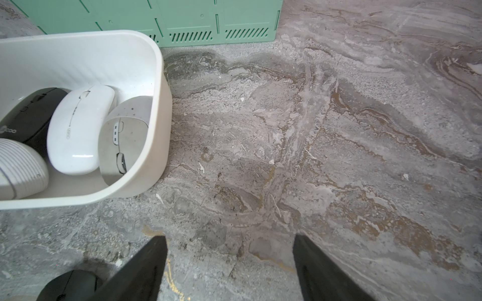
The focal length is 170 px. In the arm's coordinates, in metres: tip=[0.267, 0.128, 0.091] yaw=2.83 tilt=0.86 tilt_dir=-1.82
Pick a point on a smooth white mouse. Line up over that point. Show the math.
Smooth white mouse: pixel (82, 110)
Spot straight below the gripper: (241, 235)
Offset right in the picture ≈ -0.179 m
Offset up in the picture ≈ 0.120 m
Picture right, in the arm's axes = (cos(yaw), sin(yaw)) = (cos(2.83), sin(2.83)) = (-0.952, 0.307)
Picture up, in the arm's axes = (-sin(yaw), cos(yaw)) = (-0.307, -0.952)
Move = offset right × picture right + offset up × picture up = -0.179 × (-0.952, 0.307) + 0.120 × (-0.307, -0.952) = (0.134, -0.169) m
Goal = tip + move = (0.267, 0.128) + (0.134, -0.169) = (0.401, -0.041) m
Distance to move = √(0.134² + (-0.169)²) = 0.216 m
Lined up already (within 0.02 m)? 0.216 ≥ 0.02, so no
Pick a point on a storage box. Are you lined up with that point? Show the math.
Storage box: pixel (116, 59)
Spot straight below the gripper: (241, 235)
Offset right in the picture ≈ -0.149 m
Offset up in the picture ≈ 0.180 m
Picture right, in the arm's axes = (cos(yaw), sin(yaw)) = (cos(2.83), sin(2.83)) = (-0.952, 0.307)
Picture up, in the arm's axes = (-sin(yaw), cos(yaw)) = (-0.307, -0.952)
Move = offset right × picture right + offset up × picture up = -0.149 × (-0.952, 0.307) + 0.180 × (-0.307, -0.952) = (0.087, -0.217) m
Goal = tip + move = (0.267, 0.128) + (0.087, -0.217) = (0.354, -0.089) m
Distance to move = √(0.087² + (-0.217)²) = 0.234 m
Lined up (within 0.02 m)? 0.234 ≥ 0.02, so no
